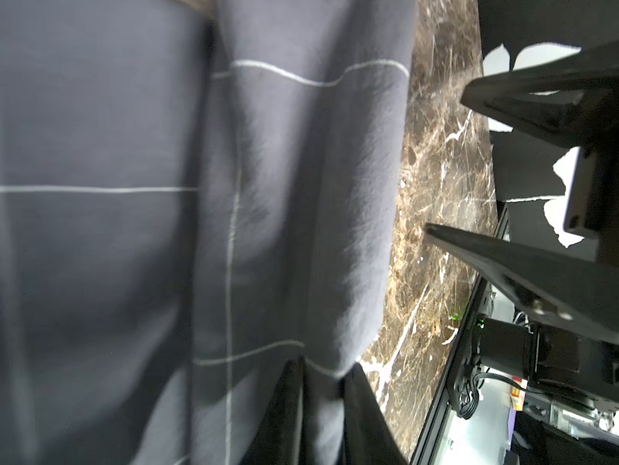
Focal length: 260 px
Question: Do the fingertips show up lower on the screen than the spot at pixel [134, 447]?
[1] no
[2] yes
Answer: [1] no

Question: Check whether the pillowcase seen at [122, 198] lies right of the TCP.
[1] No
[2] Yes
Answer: [1] No

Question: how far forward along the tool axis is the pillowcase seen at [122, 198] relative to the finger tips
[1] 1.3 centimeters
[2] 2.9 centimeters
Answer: [1] 1.3 centimeters

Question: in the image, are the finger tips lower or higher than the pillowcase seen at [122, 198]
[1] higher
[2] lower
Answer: [2] lower

